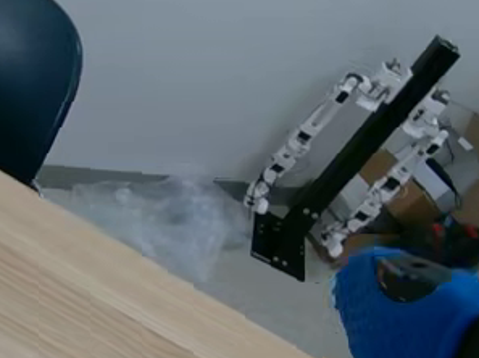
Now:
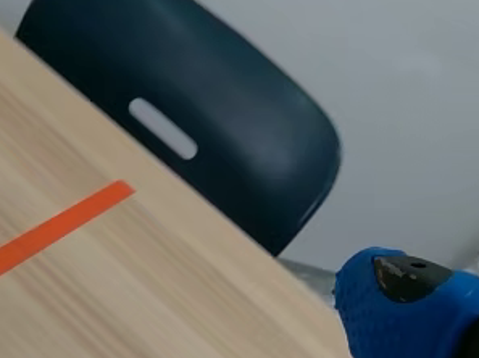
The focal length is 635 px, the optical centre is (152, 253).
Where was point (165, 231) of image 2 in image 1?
out of view
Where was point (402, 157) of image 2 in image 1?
[196, 45]
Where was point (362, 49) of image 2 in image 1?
out of view
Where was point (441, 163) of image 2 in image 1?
[235, 47]
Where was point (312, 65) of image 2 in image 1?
out of view
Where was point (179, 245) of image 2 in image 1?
out of view
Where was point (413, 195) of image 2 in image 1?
[216, 84]
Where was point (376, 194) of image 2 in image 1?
[179, 87]
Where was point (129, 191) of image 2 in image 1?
out of view
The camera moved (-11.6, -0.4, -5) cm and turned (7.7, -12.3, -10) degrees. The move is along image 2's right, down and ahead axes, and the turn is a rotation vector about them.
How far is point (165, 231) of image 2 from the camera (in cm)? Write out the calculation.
Same point in image 1: out of view, so can't triangulate
Depth by eye ≈ 58.1 cm
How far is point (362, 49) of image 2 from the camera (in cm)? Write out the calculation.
Same point in image 1: out of view, so can't triangulate
Depth by eye ≈ 129.6 cm
